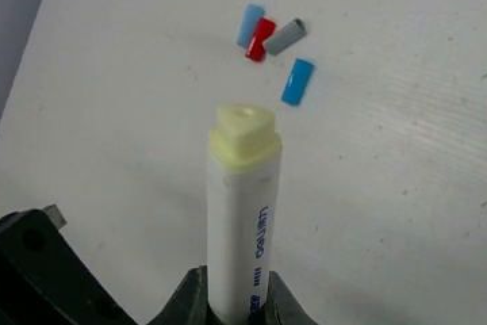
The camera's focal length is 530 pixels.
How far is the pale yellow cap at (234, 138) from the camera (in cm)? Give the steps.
True size ≈ 1.2 cm
Edge pixels: (210, 138), (279, 138)
Size in pixels = 279 − 210 = 69 px
Depth = focal length × true size ÷ size in pixels = 530 × 1.2 ÷ 69 = 9.2 cm
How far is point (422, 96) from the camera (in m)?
0.309
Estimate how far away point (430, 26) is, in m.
0.311
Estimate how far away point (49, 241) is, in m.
0.175
